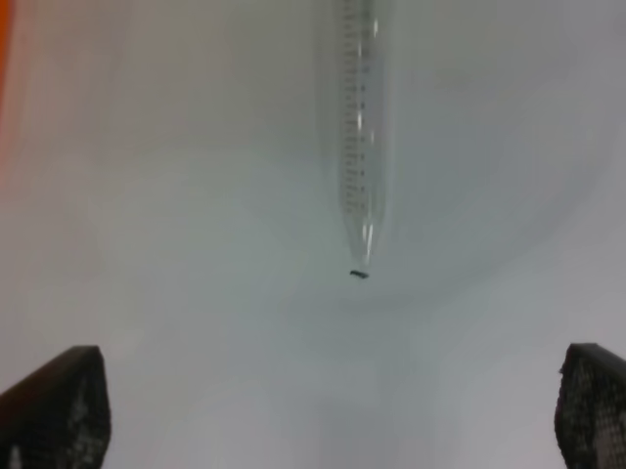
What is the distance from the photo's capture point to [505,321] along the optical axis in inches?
10.22

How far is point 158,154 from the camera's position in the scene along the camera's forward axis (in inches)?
9.65

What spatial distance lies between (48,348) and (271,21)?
16.8cm

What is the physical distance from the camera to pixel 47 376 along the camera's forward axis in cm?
9.8

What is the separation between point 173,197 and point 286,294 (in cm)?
6.3

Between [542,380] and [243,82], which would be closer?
[243,82]

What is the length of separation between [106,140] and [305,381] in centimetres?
13.3

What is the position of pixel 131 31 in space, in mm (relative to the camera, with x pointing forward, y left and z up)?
(235, 72, 80)

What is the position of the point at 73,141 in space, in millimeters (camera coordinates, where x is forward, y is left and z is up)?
(244, 98, 38)

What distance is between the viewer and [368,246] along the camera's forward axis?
253 millimetres

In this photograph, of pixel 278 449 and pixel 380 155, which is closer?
pixel 380 155

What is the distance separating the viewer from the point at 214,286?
0.842 ft

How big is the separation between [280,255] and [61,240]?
9.2 cm

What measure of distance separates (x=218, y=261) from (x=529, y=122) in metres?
0.140

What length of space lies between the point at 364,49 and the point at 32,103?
0.134m

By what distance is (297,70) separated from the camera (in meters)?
0.238

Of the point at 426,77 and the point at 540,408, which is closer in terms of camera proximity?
the point at 426,77

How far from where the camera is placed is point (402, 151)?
24.5 cm

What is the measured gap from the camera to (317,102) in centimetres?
24.1

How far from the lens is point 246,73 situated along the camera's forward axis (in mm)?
238

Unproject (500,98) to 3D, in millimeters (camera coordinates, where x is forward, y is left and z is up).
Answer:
(240, -74, 55)
